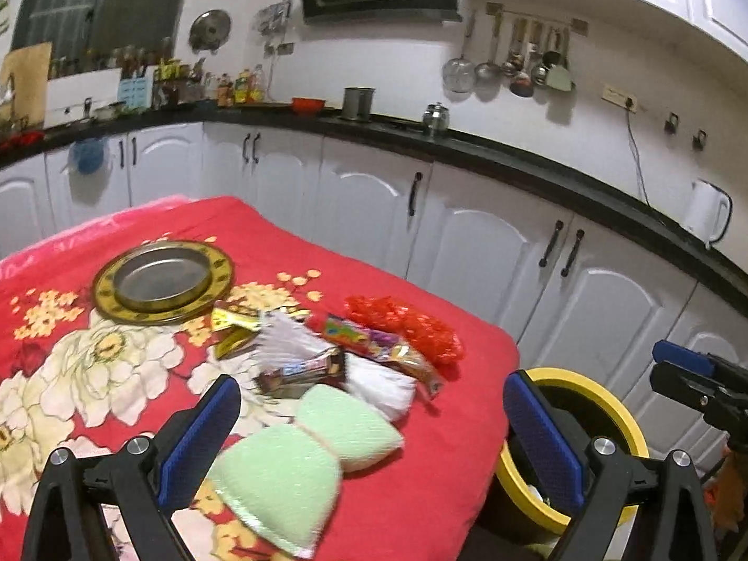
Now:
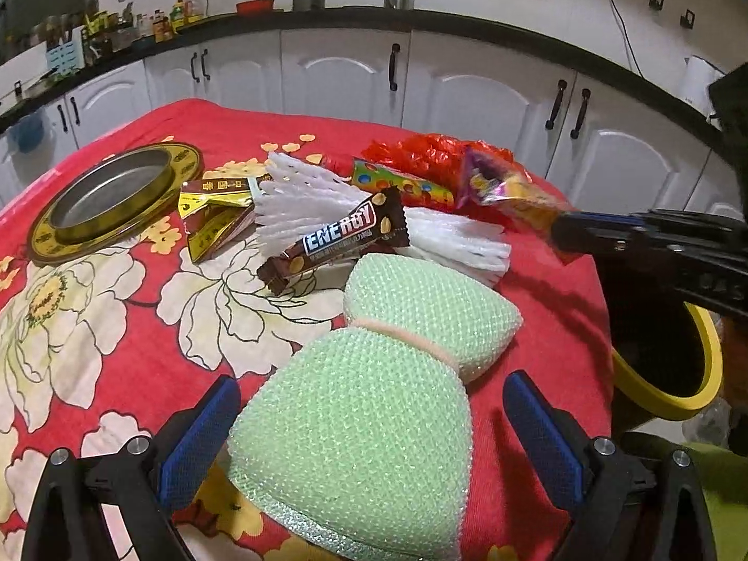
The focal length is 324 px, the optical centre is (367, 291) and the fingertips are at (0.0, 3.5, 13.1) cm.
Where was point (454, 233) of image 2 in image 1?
[376, 380]
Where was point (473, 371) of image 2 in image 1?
[353, 463]
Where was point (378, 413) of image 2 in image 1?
[291, 470]
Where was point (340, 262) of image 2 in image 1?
[303, 384]
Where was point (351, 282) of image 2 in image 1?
[302, 399]
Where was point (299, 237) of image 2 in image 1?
[281, 365]
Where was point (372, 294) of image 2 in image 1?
[310, 409]
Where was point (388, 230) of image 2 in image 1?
[335, 371]
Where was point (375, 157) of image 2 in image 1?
[352, 308]
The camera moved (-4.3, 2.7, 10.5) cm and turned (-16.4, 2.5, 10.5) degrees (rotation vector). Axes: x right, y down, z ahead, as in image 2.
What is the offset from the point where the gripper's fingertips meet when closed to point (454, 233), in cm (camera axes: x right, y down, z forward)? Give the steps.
Match in image 1: (376, 380)
Lens distortion: small
Corrected for the turn = (376, 380) rotated by (16.4, -2.5, -10.5) degrees = (369, 284)
Disparity in x = 369 - 454 = -85 px
Pixels from centre = 369 - 367 = 2 px
Depth = (focal length * move right - pixels from centre * move ahead) / disparity = (324 * (-4.3) - 2 * 10.5) / (-85) = (-1393.2 - 21) / (-85) = -1414.2 / (-85) = 16.6 cm
Right of the camera: about 4.6 cm
Down from the camera: about -3.1 cm
From the fingertips = (right, down, depth) - fingertips = (4.6, -3.1, 16.6) - (0.0, 3.5, 13.1) = (4.6, -6.6, 3.5) cm
Between the fingers? no
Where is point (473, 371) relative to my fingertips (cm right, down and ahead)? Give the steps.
Match in image 1: (353, 463)
Lens distortion: significant, but it mostly cancels in the depth
Corrected for the turn = (353, 463) rotated by (16.4, -2.5, -10.5) degrees = (361, 359)
Disparity in x = 361 - 473 = -112 px
Pixels from centre = 361 - 367 = -6 px
Depth = (focal length * move right - pixels from centre * move ahead) / disparity = (324 * (-4.3) - (-6) * 10.5) / (-112) = (-1393.2 - (-63)) / (-112) = -1330.2 / (-112) = 11.9 cm
Right of the camera: about 4.1 cm
Down from the camera: about 3.1 cm
From the fingertips = (right, down, depth) - fingertips = (4.1, 3.1, 11.9) - (0.0, 3.5, 13.1) = (4.1, -0.4, -1.2) cm
Between the fingers? maybe
